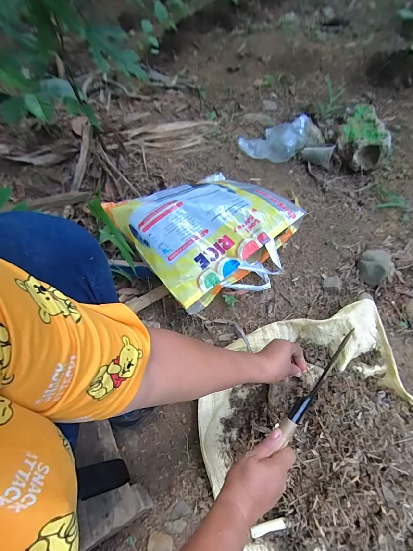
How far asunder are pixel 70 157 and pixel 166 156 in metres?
0.336

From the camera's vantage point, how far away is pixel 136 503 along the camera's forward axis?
41.5 centimetres

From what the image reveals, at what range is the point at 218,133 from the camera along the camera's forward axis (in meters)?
1.136

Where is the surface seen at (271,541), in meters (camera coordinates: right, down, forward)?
(0.109, 0.446, 0.424)

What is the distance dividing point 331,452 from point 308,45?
1.858 metres

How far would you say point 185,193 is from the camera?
753 millimetres

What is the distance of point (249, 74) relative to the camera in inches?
53.94

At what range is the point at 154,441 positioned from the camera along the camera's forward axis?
21.62 inches

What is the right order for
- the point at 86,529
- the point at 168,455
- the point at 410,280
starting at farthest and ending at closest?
the point at 410,280 > the point at 168,455 > the point at 86,529

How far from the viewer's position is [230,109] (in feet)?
4.363

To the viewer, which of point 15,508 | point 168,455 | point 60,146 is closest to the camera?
point 15,508

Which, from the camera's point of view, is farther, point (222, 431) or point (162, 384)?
point (222, 431)

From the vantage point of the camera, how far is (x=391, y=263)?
65.0 cm

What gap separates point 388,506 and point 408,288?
0.496 metres

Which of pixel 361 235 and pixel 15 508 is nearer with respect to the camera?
pixel 15 508

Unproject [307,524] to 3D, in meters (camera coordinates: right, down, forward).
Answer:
(0.152, 0.374, 0.378)

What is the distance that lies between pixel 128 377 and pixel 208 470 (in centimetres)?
34.0

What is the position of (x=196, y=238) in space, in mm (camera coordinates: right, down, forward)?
(-21, -87, 680)

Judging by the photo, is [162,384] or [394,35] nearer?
[162,384]

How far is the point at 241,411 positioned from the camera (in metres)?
0.547

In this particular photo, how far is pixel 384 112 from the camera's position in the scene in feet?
3.763

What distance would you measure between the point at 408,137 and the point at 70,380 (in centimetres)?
133.8

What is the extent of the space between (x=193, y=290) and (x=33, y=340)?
0.458 m
